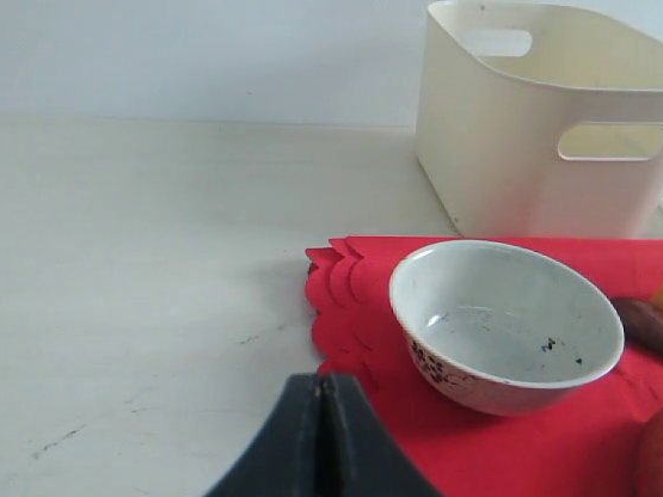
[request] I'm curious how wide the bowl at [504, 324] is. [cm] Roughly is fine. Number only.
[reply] 11
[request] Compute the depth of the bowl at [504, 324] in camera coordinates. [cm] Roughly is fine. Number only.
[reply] 37
